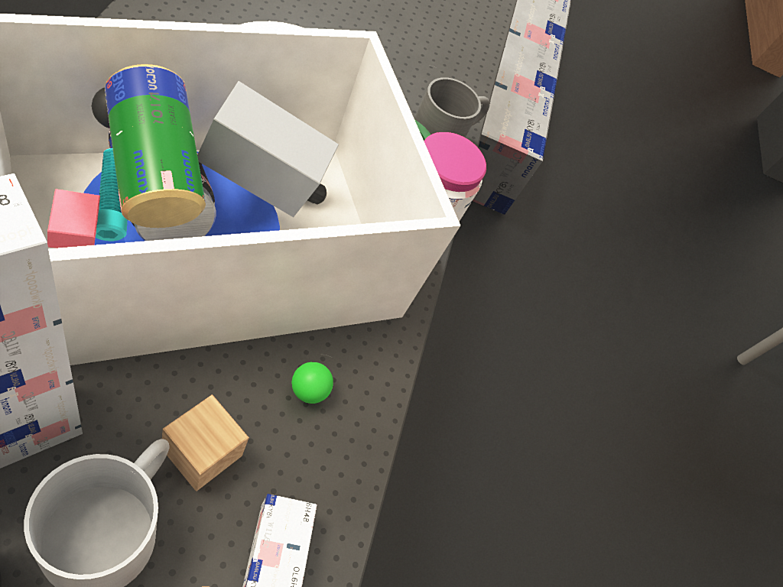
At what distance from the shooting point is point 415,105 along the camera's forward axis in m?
0.949

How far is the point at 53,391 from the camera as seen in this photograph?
49.5cm

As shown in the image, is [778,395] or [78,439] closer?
[78,439]

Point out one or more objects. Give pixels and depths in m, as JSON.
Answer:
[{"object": "cube", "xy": [204, 442], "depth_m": 0.565}, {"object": "can", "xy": [154, 147], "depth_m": 0.535}]

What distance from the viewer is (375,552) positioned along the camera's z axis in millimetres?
1230

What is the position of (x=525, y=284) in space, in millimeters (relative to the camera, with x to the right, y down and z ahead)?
(333, -22, 1684)

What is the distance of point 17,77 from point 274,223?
0.898 feet

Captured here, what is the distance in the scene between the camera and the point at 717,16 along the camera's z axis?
9.126 ft

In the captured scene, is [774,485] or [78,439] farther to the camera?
[774,485]

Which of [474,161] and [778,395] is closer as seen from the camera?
[474,161]

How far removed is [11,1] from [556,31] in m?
1.427

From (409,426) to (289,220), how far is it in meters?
0.723

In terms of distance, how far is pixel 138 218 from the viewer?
553 mm

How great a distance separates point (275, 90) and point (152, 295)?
0.983 ft

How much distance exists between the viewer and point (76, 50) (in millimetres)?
626

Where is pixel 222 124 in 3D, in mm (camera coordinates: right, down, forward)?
(-148, -148, 594)

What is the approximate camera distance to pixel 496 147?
162.0 centimetres

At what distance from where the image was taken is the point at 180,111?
1.846 ft
